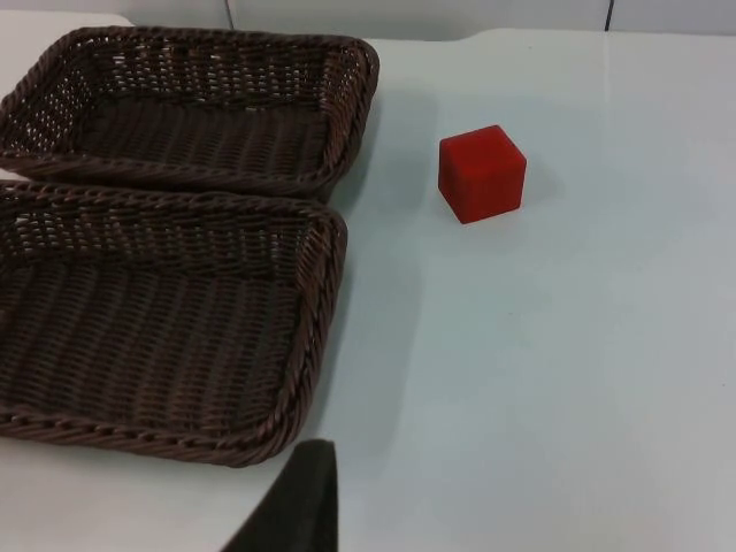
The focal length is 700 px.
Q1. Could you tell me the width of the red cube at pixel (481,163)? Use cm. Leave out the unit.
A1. 7.1

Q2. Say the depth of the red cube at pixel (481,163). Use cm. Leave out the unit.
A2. 51.3

